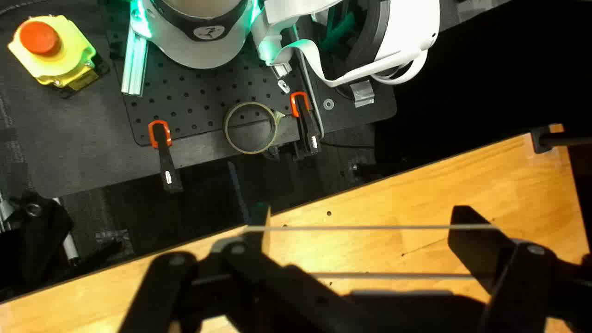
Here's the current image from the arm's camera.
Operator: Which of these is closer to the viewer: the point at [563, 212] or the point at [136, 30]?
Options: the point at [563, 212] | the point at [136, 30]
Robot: the point at [136, 30]
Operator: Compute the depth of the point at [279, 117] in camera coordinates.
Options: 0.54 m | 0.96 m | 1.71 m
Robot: 0.54 m
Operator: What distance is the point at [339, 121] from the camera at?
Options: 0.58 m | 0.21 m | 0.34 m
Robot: 0.58 m
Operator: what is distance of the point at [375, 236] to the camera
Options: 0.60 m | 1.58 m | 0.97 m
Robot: 0.60 m
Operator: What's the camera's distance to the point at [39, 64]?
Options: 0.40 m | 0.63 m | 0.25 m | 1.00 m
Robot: 0.40 m
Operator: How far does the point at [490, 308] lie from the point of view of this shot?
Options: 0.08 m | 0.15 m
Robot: 0.08 m
